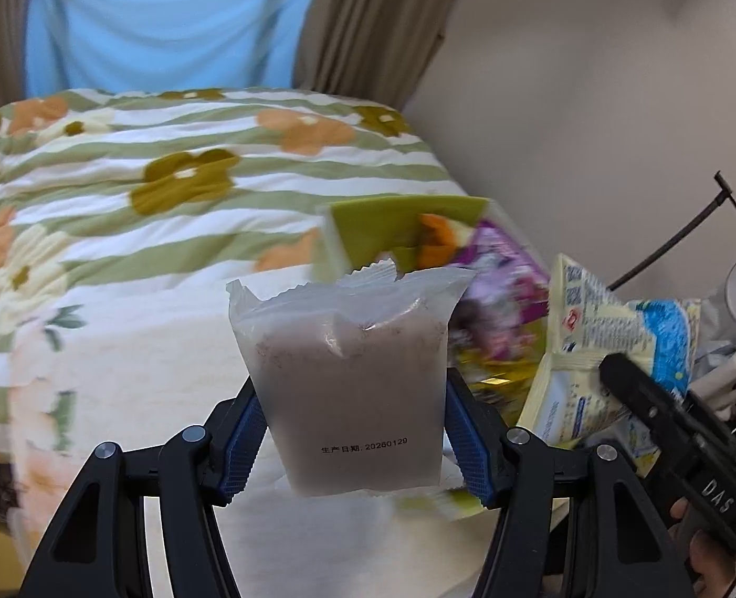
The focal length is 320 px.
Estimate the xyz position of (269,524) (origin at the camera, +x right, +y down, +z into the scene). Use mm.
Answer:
(-94, 222, 249)

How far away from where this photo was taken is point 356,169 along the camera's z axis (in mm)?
905

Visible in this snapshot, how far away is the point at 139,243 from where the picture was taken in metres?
0.544

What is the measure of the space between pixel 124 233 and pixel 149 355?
0.424 meters

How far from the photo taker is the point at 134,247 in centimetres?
53.7

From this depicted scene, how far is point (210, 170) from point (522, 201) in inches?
37.54

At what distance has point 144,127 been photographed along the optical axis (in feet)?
2.237

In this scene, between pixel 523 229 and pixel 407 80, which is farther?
pixel 407 80

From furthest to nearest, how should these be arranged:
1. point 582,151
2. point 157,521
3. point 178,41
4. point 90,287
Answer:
point 178,41 → point 582,151 → point 90,287 → point 157,521

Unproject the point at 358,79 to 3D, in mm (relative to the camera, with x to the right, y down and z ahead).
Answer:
(-38, -1039, 1273)

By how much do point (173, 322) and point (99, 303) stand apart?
119 mm

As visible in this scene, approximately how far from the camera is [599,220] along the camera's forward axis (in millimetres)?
733

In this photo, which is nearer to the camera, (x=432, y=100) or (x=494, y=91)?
(x=494, y=91)

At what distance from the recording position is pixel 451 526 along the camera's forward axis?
0.292 m

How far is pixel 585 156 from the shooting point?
2.379 feet

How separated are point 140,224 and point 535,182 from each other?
1123mm

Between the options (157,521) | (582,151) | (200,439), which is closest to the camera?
(200,439)

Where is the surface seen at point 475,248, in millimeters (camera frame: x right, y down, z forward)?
(119, -55, 341)

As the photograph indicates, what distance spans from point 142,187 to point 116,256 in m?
0.207

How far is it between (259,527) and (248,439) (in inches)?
9.89

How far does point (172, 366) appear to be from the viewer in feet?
0.992

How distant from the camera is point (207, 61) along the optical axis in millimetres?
982

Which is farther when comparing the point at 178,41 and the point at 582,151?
the point at 178,41
